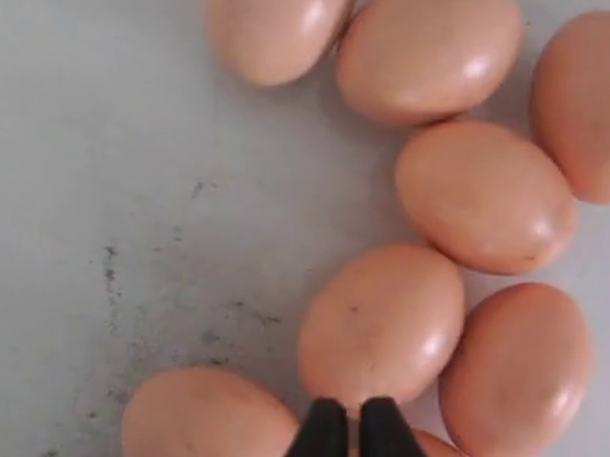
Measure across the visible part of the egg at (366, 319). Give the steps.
Actual size ≈ 4.3 cm
Edge pixels: (313, 300), (452, 352)
Apparent size = √((452 − 313)² + (352 − 300)²) = 148 px
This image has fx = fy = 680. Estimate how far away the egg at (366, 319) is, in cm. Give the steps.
Depth = focal length × actual size ÷ apparent size = 680 × 4.3 ÷ 148 = 19.8 cm
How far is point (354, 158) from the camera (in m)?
0.236
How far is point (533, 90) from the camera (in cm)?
21.7
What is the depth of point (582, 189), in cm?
21.2
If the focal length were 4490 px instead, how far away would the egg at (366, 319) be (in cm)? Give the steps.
Depth = focal length × actual size ÷ apparent size = 4490 × 4.3 ÷ 148 = 130.5 cm
